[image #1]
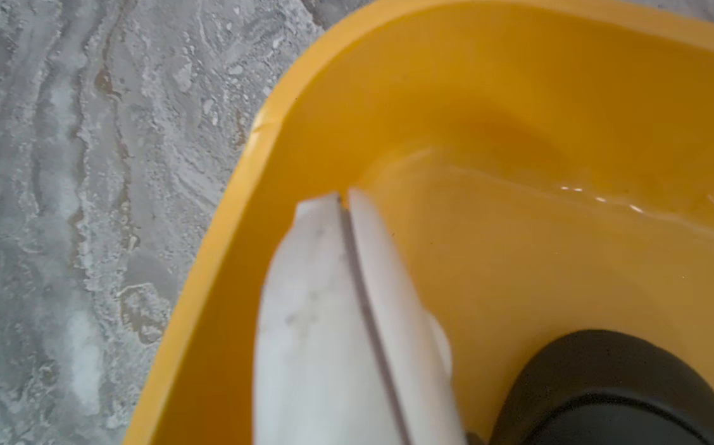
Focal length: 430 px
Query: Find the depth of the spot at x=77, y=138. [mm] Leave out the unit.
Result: 174
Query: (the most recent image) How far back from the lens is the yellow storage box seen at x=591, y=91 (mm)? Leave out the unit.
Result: 98
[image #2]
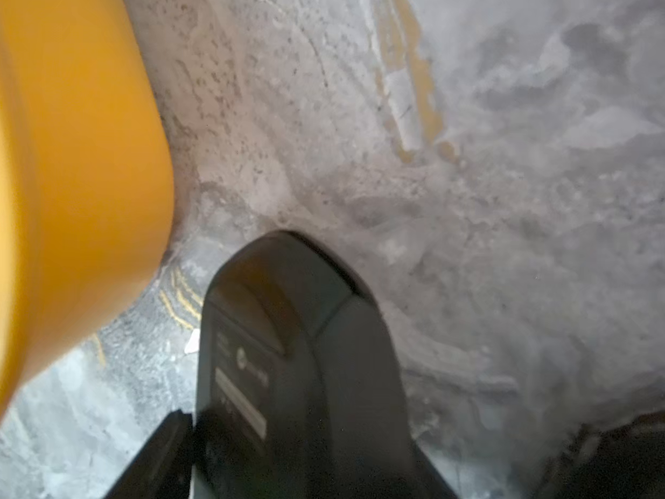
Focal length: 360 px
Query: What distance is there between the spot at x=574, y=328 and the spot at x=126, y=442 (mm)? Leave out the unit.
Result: 138
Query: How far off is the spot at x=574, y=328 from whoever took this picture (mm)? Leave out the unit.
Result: 101
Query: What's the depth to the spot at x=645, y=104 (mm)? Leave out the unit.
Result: 92
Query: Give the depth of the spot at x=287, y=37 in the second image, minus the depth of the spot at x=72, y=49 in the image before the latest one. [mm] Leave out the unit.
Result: -89
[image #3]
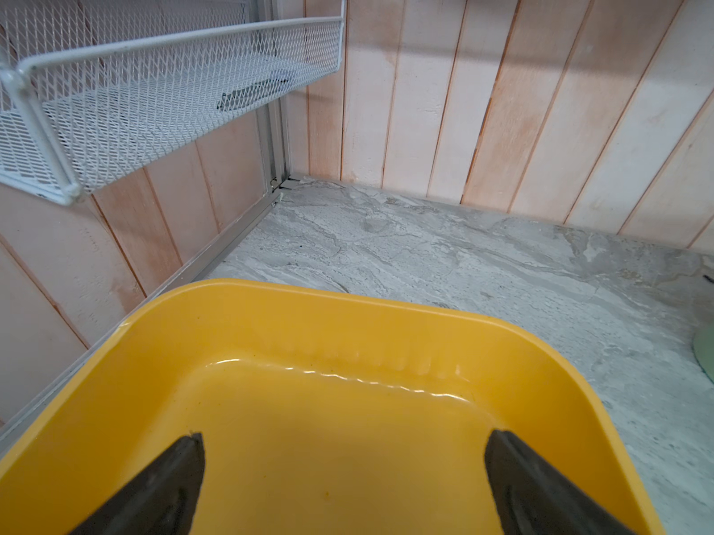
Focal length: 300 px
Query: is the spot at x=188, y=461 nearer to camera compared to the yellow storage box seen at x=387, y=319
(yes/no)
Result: Yes
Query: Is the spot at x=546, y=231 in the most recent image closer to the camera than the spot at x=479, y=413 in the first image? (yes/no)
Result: No
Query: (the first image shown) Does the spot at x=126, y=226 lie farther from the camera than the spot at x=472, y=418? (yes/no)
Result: Yes
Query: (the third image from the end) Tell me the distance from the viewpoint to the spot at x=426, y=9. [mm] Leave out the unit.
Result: 88
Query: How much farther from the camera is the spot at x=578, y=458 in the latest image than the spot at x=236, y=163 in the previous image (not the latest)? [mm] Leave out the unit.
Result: 45
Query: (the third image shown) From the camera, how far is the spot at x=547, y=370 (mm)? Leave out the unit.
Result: 166
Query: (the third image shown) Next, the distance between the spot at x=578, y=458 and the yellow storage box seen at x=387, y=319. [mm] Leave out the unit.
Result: 110
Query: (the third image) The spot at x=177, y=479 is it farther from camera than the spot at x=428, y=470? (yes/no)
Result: No
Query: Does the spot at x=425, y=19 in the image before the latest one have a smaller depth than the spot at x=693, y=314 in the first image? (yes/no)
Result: Yes
